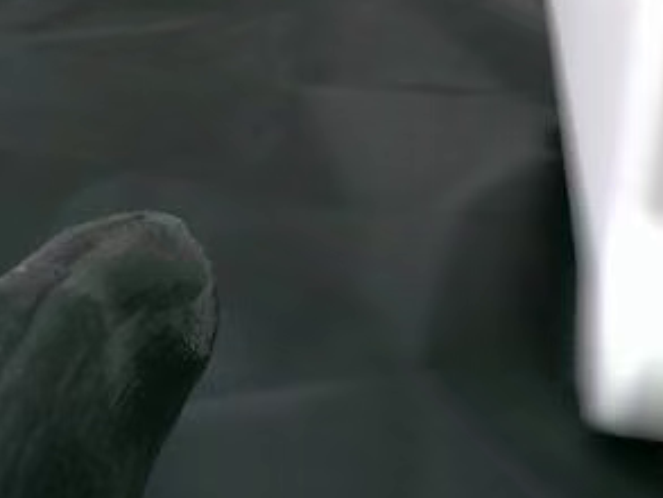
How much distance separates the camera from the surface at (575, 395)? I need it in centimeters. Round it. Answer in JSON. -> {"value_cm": 23}
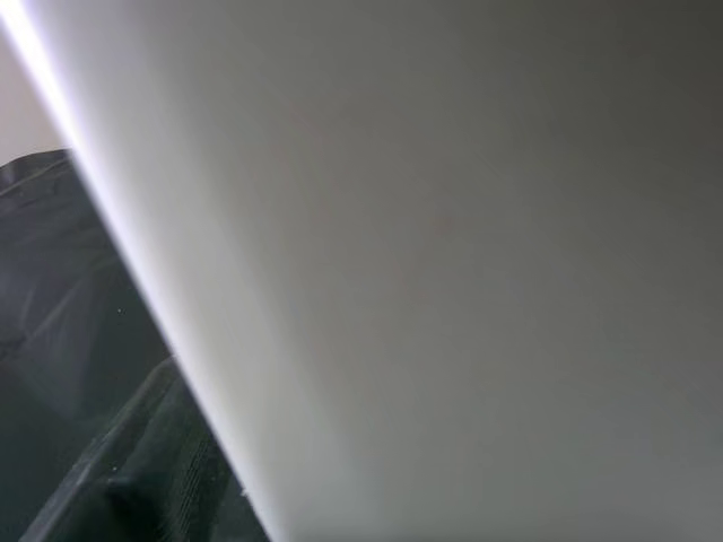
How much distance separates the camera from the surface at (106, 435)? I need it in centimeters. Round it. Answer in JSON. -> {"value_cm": 6}
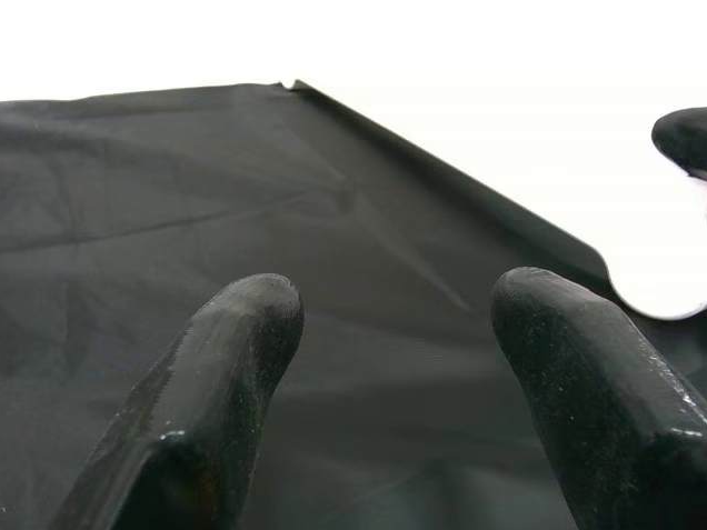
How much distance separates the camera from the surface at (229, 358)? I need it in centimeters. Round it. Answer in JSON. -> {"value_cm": 6}
